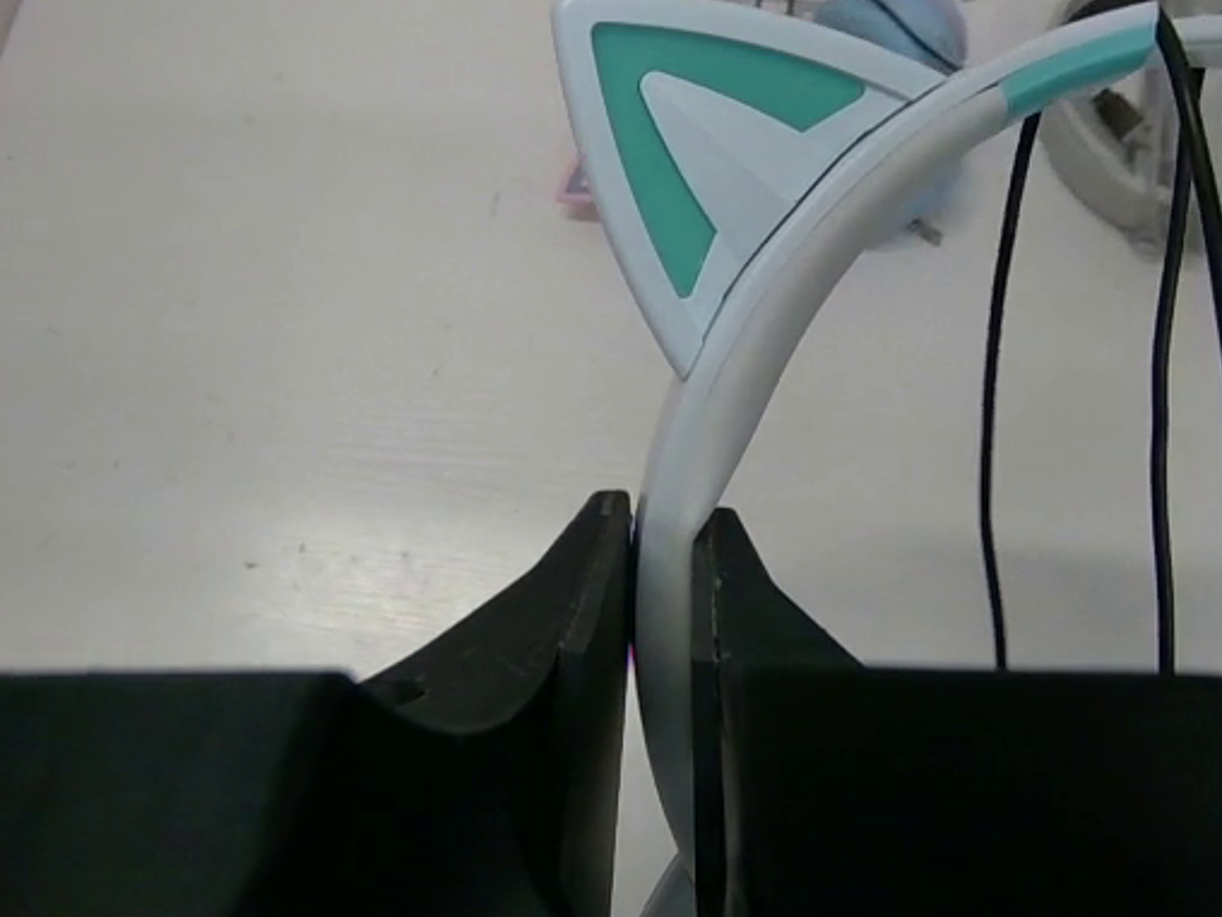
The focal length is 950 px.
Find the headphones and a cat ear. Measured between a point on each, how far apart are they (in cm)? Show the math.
Headphones: pixel (754, 140), depth ~ 12.3 cm
Cat ear: pixel (710, 107), depth ~ 12.2 cm
Gap across the image ~ 0.7 cm
Depth gap = 12.3 - 12.2 = 0.1 cm
Distance = sqrt(gap across the image**2 + depth gap**2) = sqrt(0.7**2 + 0.1**2) = 0.7 cm
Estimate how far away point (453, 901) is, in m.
0.057
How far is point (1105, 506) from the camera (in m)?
0.488
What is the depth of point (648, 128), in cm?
12.2
